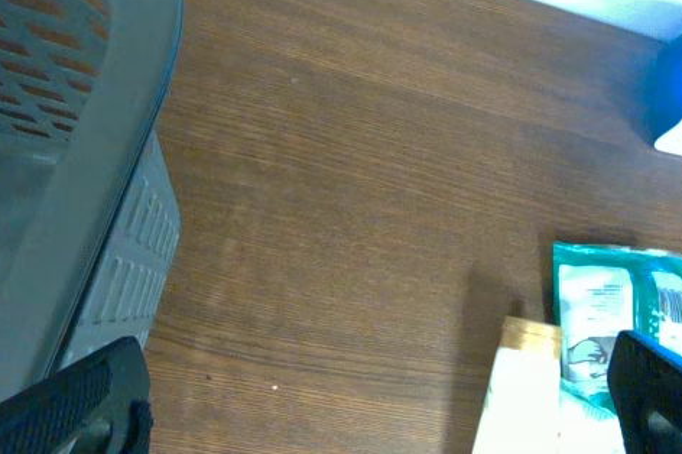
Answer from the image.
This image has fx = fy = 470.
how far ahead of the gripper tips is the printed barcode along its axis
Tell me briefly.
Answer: Approximately 25.3 centimeters.
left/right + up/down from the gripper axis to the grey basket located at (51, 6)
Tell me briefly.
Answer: You'd move 14.5 centimeters to the left and 5.7 centimeters up.
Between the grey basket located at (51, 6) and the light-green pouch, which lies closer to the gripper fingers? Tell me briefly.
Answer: That's the grey basket.
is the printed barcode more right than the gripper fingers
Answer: Yes
